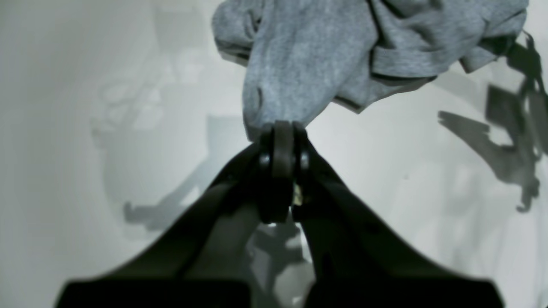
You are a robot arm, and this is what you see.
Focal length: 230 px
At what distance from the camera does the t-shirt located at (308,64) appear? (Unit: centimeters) 18.5cm
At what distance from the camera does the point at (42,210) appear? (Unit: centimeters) 17.3cm
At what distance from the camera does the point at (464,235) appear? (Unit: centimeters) 19.7cm
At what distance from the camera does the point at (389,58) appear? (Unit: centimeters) 19.7cm
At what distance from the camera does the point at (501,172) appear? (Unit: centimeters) 20.5cm
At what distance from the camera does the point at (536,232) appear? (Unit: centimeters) 20.0cm
